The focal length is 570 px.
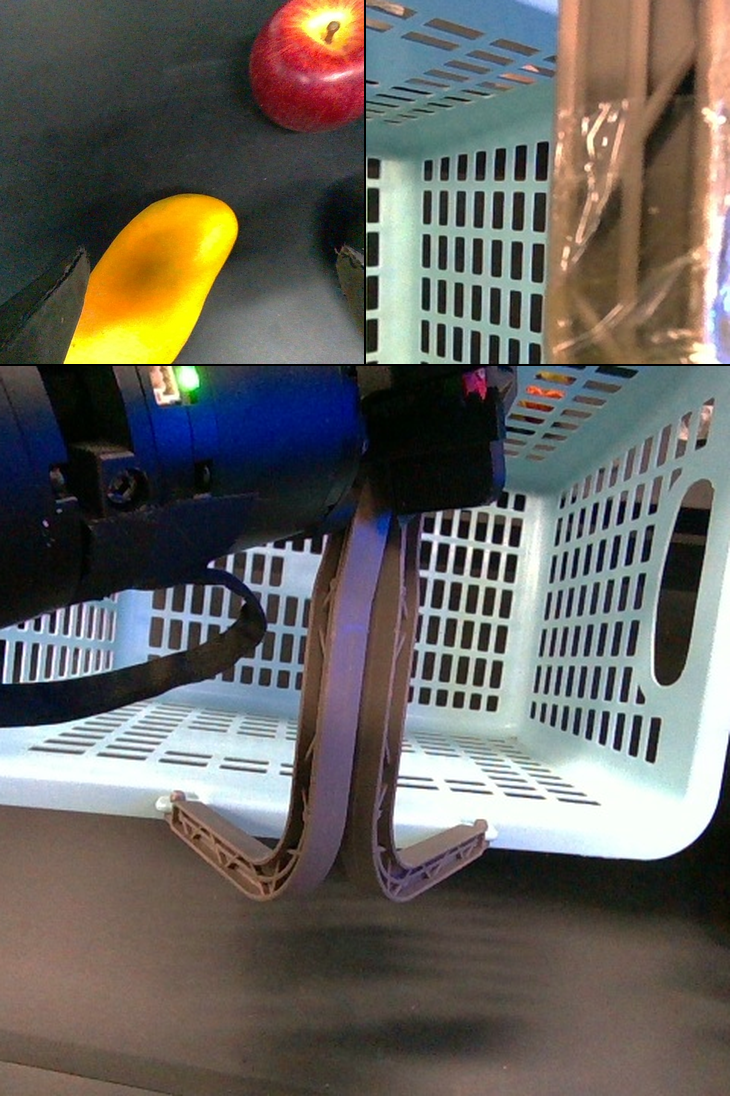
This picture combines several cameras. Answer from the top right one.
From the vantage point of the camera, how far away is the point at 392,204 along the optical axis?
35.4 centimetres

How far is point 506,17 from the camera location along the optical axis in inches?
7.14

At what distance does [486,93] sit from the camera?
266mm

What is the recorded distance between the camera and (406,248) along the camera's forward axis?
359 mm

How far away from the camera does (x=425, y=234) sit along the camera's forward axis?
1.231 feet

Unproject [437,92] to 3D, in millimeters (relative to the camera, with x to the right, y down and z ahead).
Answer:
(-48, -38, 255)

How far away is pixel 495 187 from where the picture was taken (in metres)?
0.310

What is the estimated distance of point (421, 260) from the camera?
360 millimetres

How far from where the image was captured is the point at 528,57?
0.955 feet

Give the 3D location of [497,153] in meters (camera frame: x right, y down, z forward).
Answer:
(-0.026, -0.015, 0.307)

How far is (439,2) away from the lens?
0.170 m
